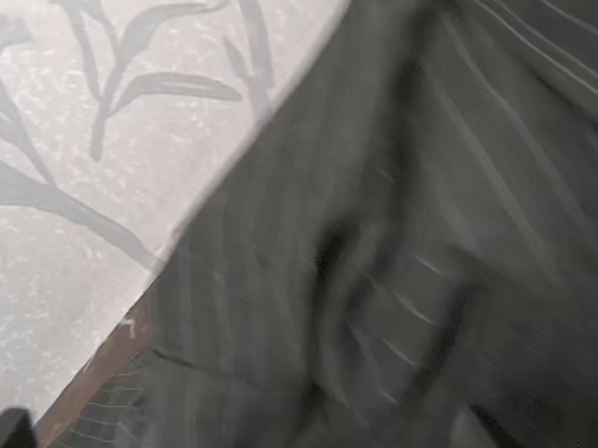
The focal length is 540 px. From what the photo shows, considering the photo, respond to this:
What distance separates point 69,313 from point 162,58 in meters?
0.307

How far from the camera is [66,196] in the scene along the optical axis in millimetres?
573

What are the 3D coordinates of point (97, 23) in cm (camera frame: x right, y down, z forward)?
(-20.4, -18.9, 50.2)

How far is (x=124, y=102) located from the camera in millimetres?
543

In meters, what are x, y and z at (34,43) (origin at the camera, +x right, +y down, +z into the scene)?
(-0.265, -0.169, 0.496)

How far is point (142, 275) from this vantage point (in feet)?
2.085

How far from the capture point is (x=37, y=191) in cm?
56.4

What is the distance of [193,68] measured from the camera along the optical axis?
1.780ft

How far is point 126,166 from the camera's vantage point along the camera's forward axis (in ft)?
1.882

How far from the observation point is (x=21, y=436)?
0.091 m

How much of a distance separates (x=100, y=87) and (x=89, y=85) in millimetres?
11

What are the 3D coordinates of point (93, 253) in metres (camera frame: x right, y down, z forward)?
(-0.238, 0.029, 0.610)

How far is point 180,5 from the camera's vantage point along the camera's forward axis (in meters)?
0.513

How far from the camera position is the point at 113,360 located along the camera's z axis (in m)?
0.564
